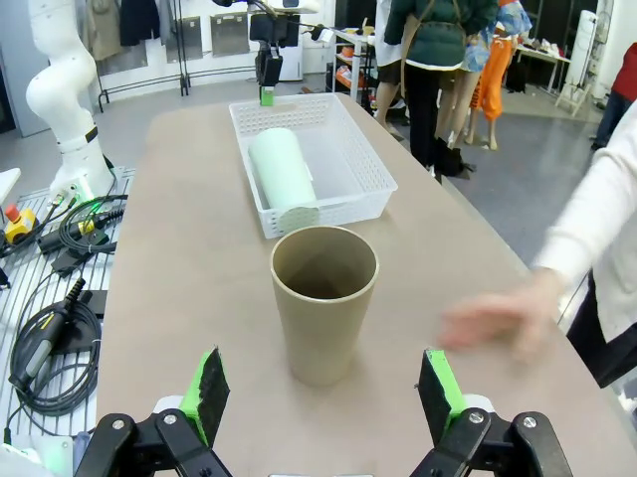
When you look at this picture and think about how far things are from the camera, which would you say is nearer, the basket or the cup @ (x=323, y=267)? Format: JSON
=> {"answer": "cup"}
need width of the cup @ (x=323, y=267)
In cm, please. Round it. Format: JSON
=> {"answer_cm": 7}
